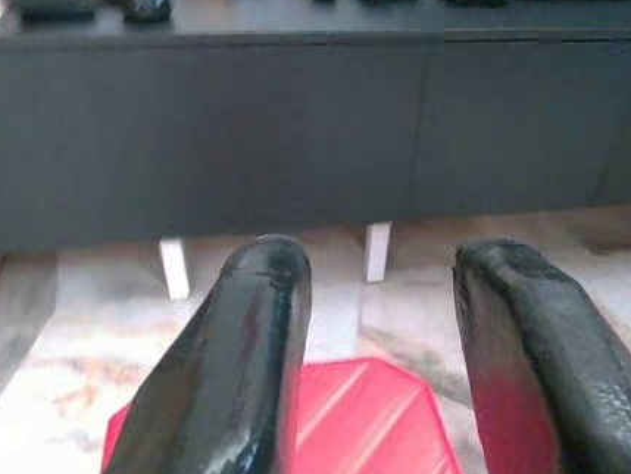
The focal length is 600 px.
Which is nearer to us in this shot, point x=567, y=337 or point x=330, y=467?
point x=567, y=337

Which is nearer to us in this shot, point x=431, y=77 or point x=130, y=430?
point x=130, y=430

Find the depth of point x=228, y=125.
894 millimetres

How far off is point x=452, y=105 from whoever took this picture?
925 millimetres

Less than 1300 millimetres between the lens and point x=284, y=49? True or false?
true

